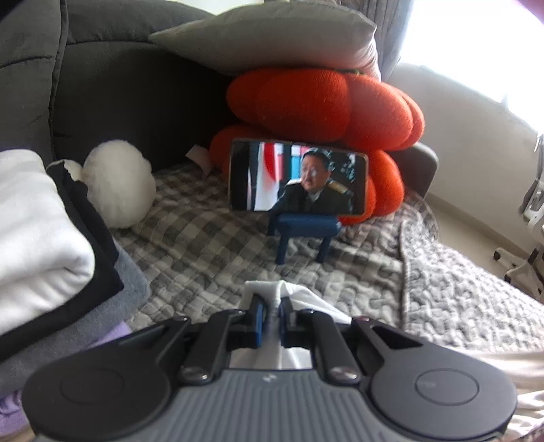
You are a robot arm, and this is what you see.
Question: Given the phone, is the white garment near (53, 264) left or right of it in the image?
Answer: Left

Question: The phone is the target. Does the white garment near (53, 264) need to go farther from the camera or closer to it to reach it? Answer with one word.
Answer: Farther

Question: Is the phone narrower than 0.2 m or not? Reply YES or NO.
Answer: YES

Question: Picture-wise, does getting the white garment near (53, 264) to the phone require moving it down or up?
Answer: Up

